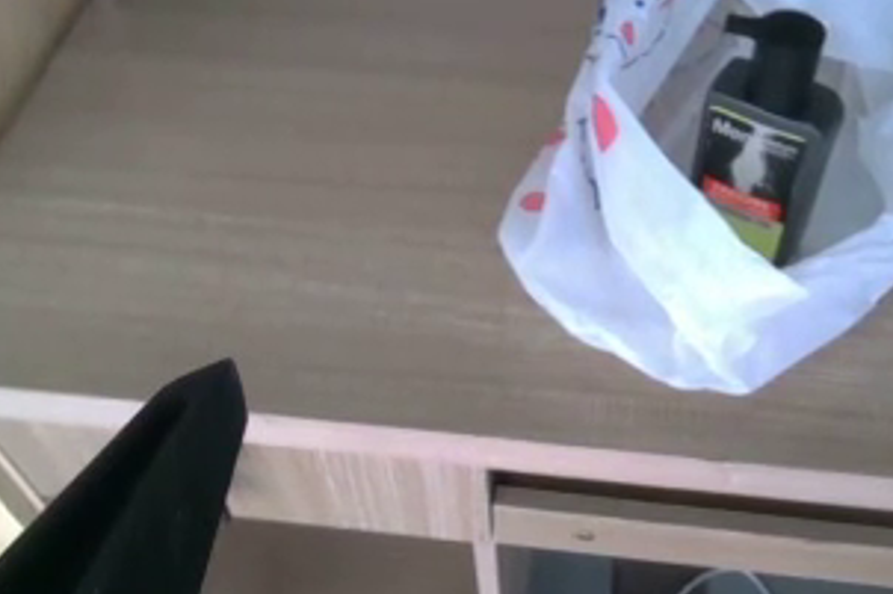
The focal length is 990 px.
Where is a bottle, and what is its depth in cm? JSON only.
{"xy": [773, 110], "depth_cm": 44.5}
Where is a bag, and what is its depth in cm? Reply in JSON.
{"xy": [634, 264], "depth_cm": 45.1}
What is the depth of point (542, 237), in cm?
46.9
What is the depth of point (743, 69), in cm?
45.7
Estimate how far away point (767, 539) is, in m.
0.550
